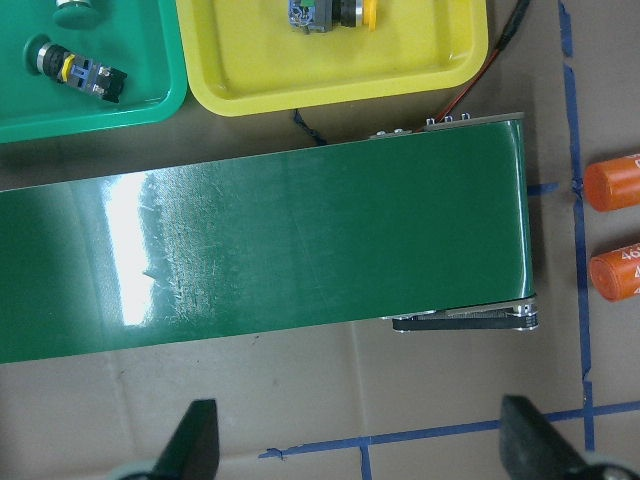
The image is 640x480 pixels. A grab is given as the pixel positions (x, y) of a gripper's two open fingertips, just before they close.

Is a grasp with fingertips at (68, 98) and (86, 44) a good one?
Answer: Yes

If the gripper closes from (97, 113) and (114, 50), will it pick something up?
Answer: Yes

